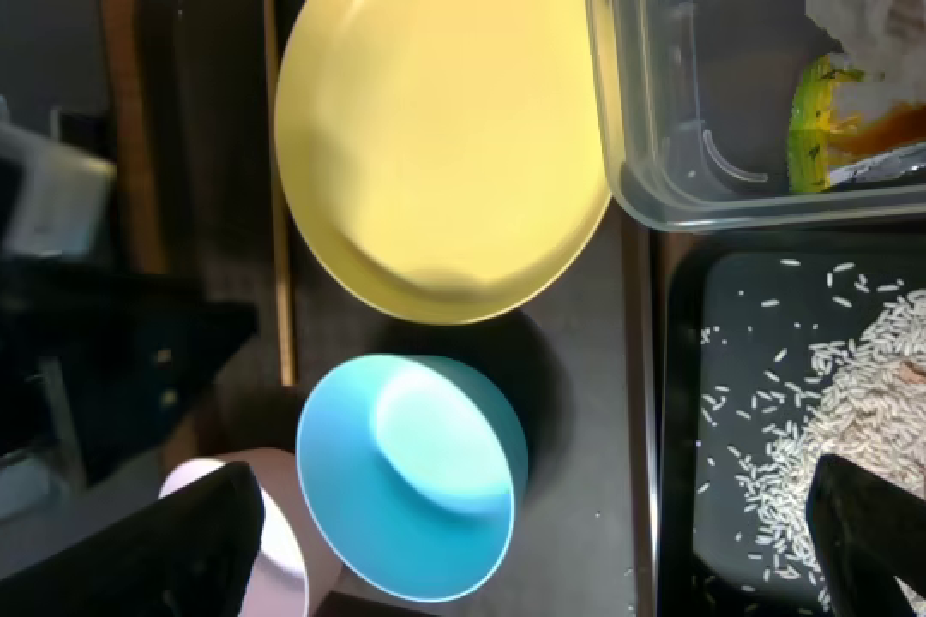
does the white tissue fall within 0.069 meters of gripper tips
No.
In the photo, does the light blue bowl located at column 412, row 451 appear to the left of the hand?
Yes.
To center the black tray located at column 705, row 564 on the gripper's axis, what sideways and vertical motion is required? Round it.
Right: 0.08 meters and down: 0.14 meters.
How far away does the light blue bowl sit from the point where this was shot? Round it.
Roughly 0.31 meters.
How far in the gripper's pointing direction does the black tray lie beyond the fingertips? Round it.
Roughly 0.11 meters.
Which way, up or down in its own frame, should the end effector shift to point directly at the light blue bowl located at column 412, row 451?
Down.
